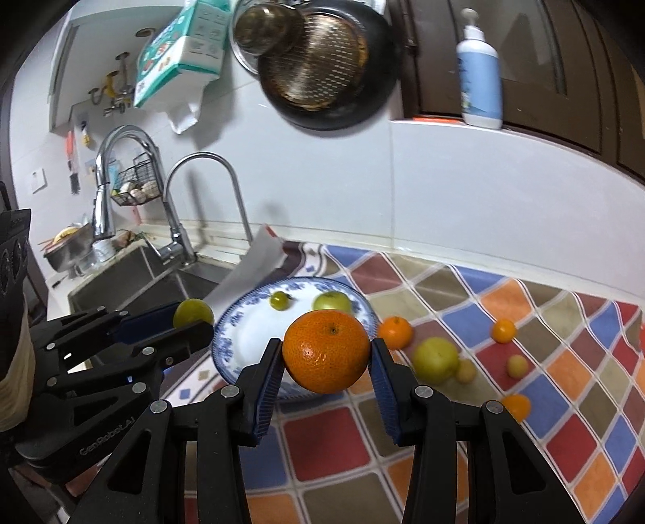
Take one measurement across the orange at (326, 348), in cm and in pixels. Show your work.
Actual span ≈ 3.9 cm
Endpoints: (326, 309), (326, 394)
Span in the image = 394 - 309 = 85 px
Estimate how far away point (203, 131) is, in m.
0.44
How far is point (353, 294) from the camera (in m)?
0.36
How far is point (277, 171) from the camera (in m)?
0.42
